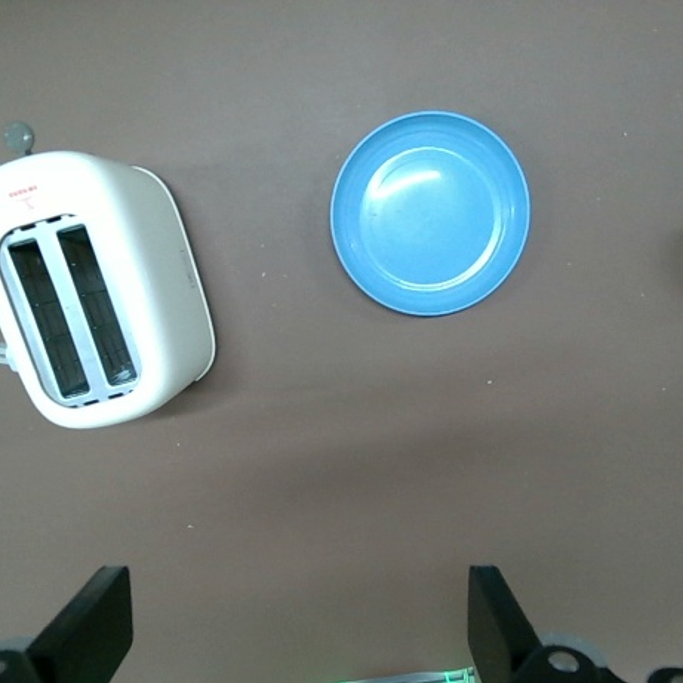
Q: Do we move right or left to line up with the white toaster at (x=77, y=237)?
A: From what I can see, left.
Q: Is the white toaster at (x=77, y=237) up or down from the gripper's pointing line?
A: Move up.
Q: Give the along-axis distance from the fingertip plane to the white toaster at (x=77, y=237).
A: I'd say 0.322 metres.
